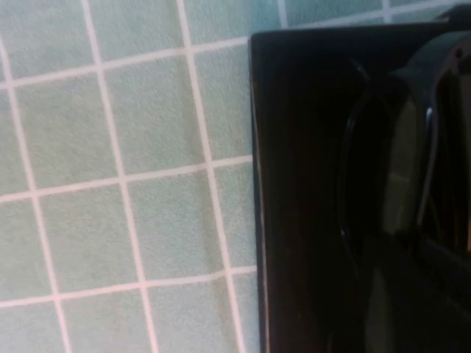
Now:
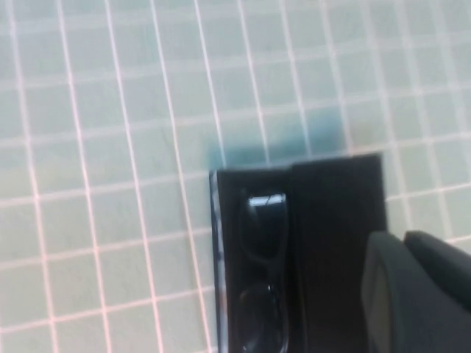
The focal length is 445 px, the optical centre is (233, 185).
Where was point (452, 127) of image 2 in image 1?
out of view
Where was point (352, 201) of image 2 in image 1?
out of view
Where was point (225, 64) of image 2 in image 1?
out of view
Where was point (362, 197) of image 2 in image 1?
out of view
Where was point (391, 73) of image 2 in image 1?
out of view
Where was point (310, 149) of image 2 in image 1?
out of view
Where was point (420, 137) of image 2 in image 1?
out of view
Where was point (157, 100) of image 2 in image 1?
out of view
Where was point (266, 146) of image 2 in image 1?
out of view
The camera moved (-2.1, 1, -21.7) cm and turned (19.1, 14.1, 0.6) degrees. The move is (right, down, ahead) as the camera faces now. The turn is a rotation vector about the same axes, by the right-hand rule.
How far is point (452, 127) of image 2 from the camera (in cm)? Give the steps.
Same point in image 1: out of view, so can't triangulate
Depth by eye ≈ 47.8 cm
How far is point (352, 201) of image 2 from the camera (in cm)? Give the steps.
Same point in image 1: out of view, so can't triangulate
Depth by eye ≈ 36.7 cm
